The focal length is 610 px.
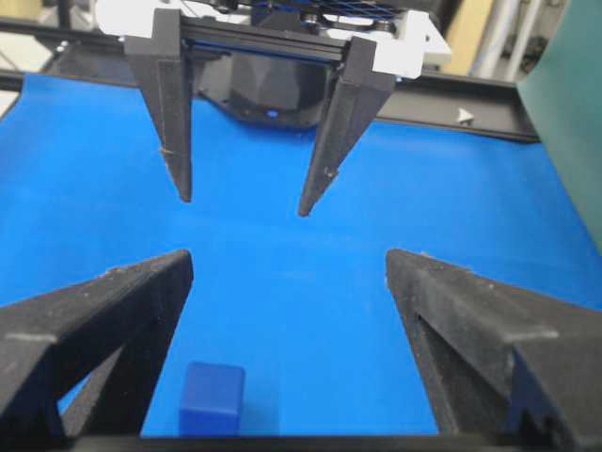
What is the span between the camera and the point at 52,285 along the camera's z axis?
19.95 inches

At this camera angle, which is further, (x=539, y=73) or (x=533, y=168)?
(x=539, y=73)

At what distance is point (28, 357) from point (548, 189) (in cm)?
73.4

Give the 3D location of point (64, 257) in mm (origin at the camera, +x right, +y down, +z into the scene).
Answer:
(-203, 21, 534)

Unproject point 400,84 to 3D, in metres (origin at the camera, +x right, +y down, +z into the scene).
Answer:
(0.153, -0.222, 0.908)

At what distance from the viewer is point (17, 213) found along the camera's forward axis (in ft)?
1.869

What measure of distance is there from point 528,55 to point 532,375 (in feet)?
10.232

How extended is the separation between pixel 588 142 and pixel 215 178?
1.439ft

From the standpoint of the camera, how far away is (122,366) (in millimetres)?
126

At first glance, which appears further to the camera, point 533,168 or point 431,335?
point 533,168

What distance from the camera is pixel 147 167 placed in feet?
2.150

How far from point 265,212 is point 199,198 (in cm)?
6.9

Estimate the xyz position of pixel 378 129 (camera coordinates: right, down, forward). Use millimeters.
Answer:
(105, -134, 784)

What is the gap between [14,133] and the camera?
66.7cm

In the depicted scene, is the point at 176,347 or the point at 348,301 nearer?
the point at 176,347

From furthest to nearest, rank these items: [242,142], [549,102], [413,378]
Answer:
[549,102]
[242,142]
[413,378]

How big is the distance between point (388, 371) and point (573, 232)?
31.5 centimetres

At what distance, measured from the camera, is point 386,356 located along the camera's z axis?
0.500 m

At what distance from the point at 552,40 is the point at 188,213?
61.6 cm

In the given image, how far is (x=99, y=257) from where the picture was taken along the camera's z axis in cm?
54.0

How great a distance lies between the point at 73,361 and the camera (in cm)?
9.1

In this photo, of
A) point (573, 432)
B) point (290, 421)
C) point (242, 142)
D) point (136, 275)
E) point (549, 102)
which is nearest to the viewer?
point (573, 432)

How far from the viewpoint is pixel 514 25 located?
2.763 meters
